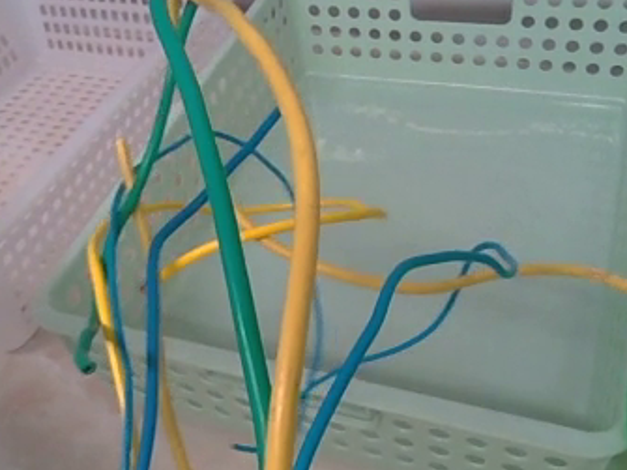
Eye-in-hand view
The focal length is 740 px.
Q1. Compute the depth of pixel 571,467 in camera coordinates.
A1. 27.1 cm

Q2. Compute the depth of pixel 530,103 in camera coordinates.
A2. 51.5 cm

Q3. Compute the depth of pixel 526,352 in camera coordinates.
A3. 37.3 cm

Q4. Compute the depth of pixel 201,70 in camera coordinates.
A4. 47.7 cm

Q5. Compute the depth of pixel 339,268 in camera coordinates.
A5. 42.6 cm

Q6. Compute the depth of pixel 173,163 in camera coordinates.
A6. 42.3 cm

